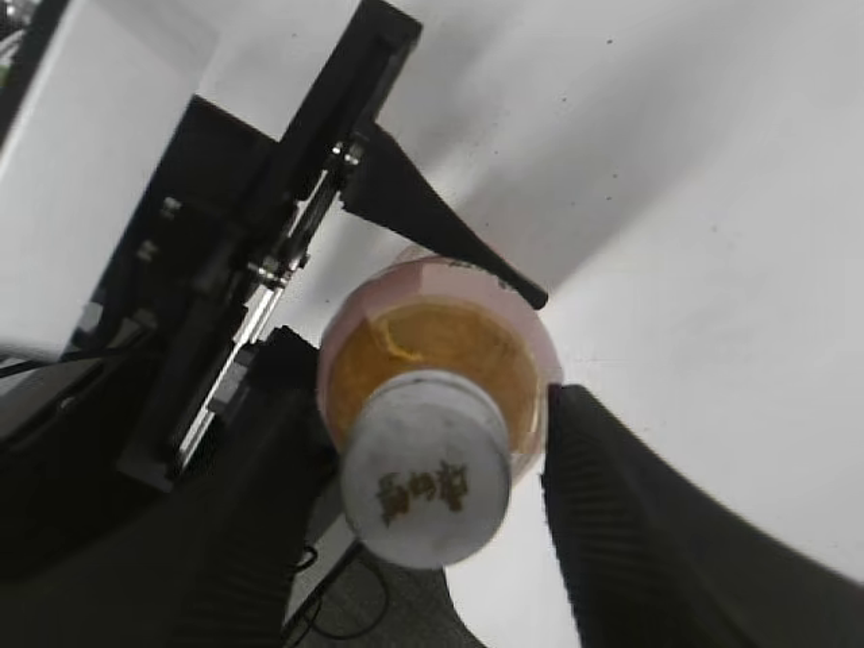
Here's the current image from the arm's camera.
| measured depth of the white cap seen at column 425, row 466 | 10.3 centimeters. |
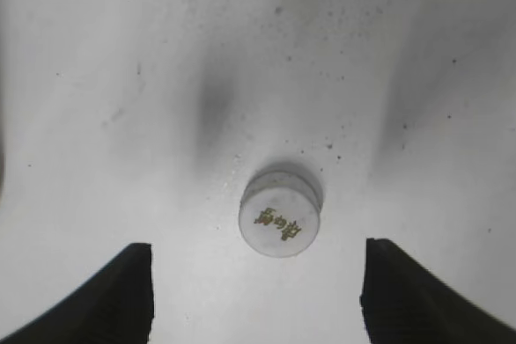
| measured depth of the cap seen at column 280, row 218 | 14.8 centimeters. |
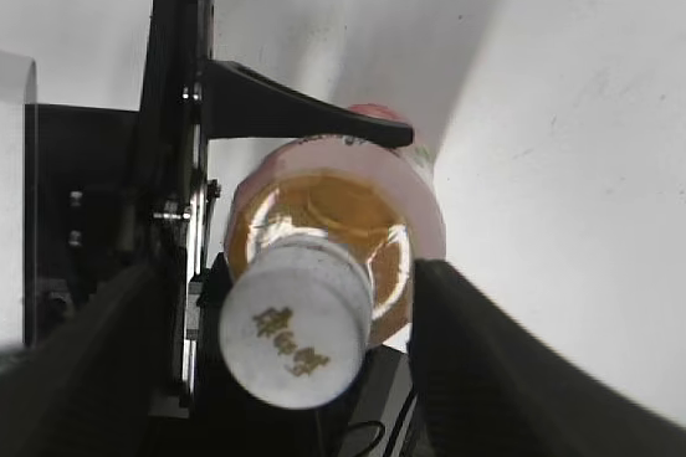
| measured depth of the cap | 11.1 centimeters. |
